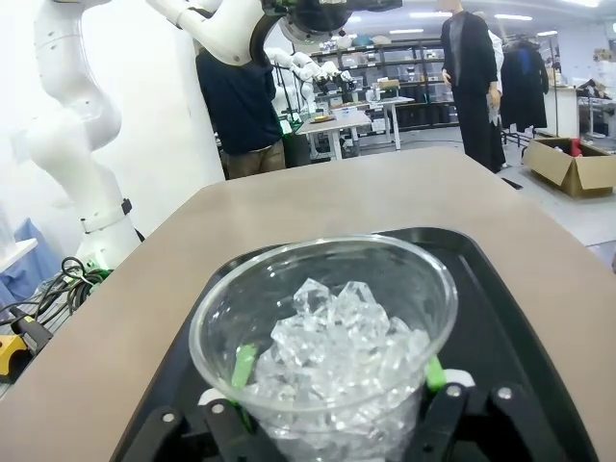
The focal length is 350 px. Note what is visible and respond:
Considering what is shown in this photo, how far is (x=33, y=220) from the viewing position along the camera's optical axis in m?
1.932

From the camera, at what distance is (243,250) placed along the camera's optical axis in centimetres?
41.3

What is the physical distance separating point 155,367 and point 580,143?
13.309 feet

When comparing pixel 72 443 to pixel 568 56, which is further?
pixel 568 56

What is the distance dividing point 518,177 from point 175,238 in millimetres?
3593

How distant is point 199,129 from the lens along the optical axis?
5.572 feet

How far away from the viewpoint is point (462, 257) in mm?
285

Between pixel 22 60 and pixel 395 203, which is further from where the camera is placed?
pixel 22 60

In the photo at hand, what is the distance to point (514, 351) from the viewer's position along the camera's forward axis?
0.177m

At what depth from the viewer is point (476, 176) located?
484 millimetres

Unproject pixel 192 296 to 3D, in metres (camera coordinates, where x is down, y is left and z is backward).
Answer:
(0.054, 0.106, -0.338)

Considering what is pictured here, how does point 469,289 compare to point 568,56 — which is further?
point 568,56

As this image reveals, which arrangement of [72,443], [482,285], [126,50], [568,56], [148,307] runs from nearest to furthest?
[72,443] → [482,285] → [148,307] → [126,50] → [568,56]

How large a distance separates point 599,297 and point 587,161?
308.3 centimetres

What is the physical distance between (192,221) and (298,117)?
10.142 ft

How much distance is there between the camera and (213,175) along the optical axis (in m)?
1.810

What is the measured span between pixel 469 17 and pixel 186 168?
2.463m

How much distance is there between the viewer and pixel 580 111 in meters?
3.921

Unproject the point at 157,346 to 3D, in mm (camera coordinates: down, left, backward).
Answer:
(87, 118, -268)

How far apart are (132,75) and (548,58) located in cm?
569.4

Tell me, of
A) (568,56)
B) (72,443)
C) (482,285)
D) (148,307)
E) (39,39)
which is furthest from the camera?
(568,56)

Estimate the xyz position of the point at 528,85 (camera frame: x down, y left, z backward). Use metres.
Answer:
(-1.887, -2.758, -3.260)

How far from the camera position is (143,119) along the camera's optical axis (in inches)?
62.25
